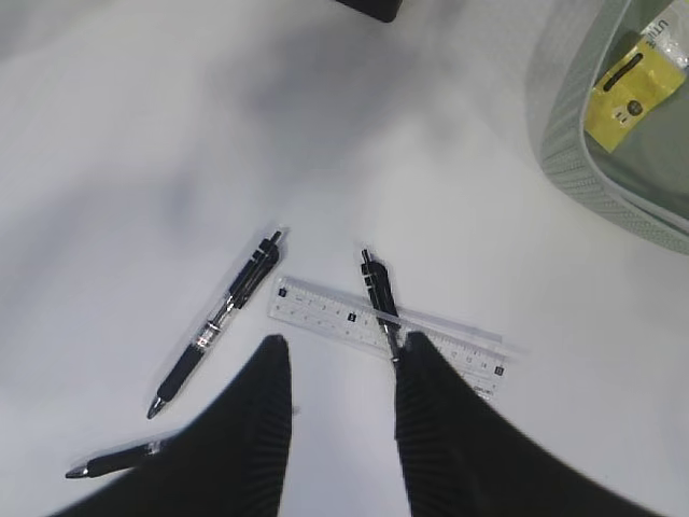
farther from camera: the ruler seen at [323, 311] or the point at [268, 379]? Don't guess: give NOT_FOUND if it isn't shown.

The ruler seen at [323, 311], by depth.

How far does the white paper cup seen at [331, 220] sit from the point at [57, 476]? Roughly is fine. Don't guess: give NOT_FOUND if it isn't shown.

NOT_FOUND

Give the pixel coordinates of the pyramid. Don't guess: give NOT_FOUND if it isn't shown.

NOT_FOUND

